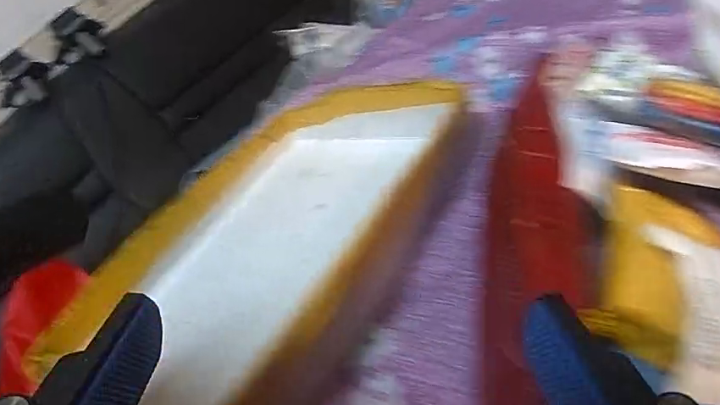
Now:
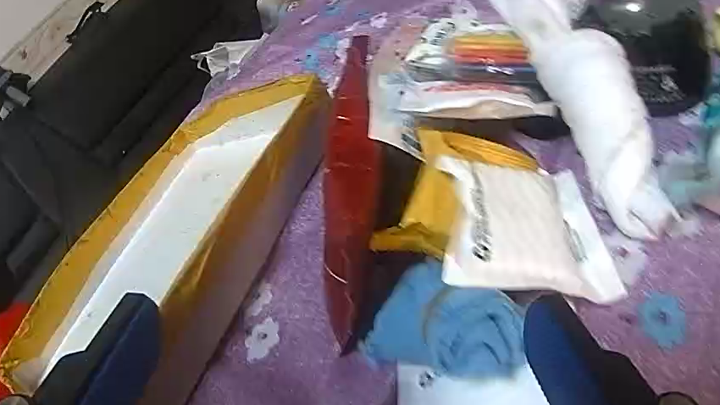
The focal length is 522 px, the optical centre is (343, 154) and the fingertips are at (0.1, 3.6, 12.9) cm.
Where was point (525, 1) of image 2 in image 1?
out of view
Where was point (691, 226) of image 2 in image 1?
out of view
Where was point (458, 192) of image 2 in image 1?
[680, 278]
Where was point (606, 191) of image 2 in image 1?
out of view
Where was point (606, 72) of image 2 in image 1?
out of view
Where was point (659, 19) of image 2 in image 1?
out of view
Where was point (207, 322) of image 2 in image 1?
[314, 363]
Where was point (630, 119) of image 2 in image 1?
out of view
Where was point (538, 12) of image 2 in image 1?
out of view
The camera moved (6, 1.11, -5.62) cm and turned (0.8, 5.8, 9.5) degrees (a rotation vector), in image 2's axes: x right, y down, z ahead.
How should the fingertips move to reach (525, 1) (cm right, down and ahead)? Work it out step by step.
Same point in image 1: out of view, so can't triangulate
Depth: about 25.0 cm
Right of the camera: about 9.4 cm
Down from the camera: about -7.9 cm
From the fingertips = (right, down, depth) - fingertips = (9.4, -7.9, 25.0) - (0.1, 3.6, 12.9) = (9.3, -11.5, 12.1) cm
If I closed now, would that point be between the fingertips? no
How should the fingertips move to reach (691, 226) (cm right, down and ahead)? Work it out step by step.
Same point in image 1: out of view, so can't triangulate
Depth: about 18.7 cm
Right of the camera: about 15.0 cm
Down from the camera: about 3.1 cm
From the fingertips = (right, down, depth) - fingertips = (15.0, 3.1, 18.7) - (0.1, 3.6, 12.9) = (14.9, -0.5, 5.8) cm
If I closed now, would that point be between the fingertips? no
